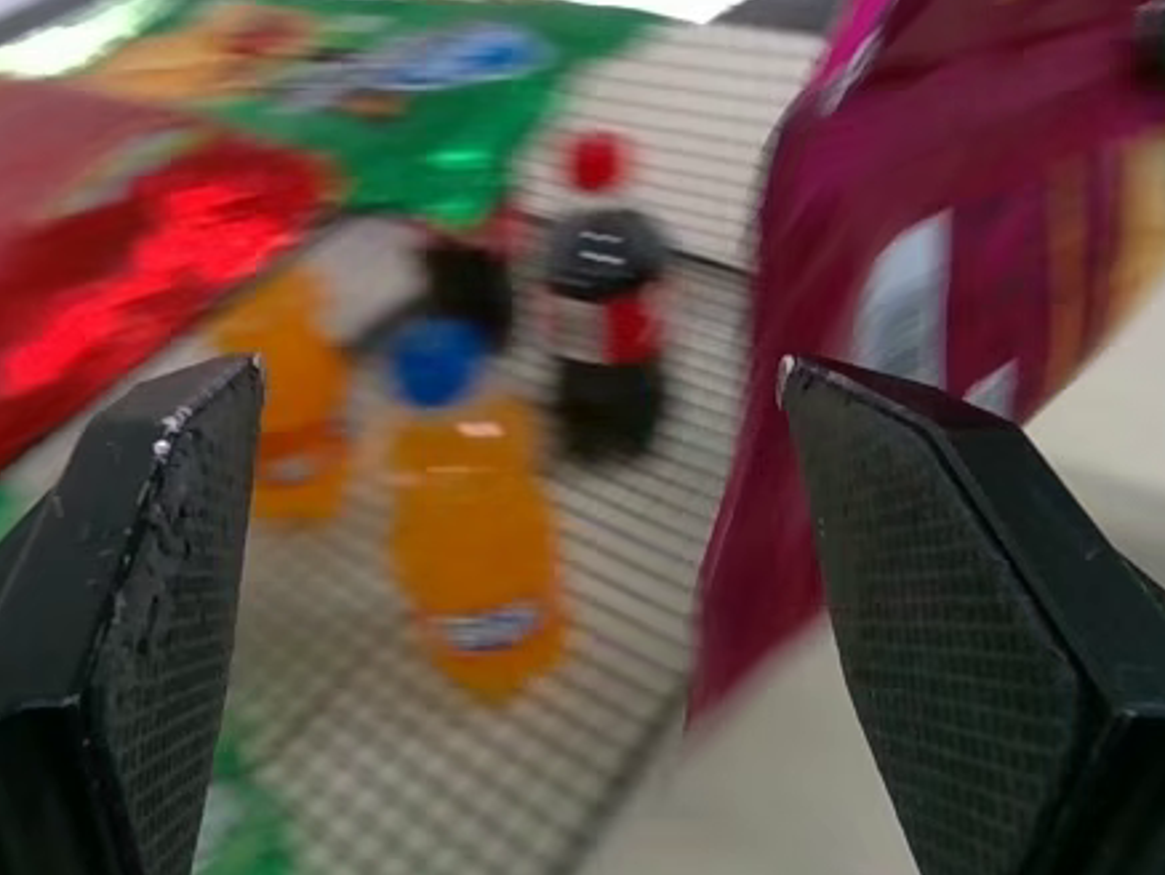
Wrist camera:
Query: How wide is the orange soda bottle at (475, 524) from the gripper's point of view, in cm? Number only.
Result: 5.3
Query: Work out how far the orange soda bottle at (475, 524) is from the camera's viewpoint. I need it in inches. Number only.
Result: 13.9
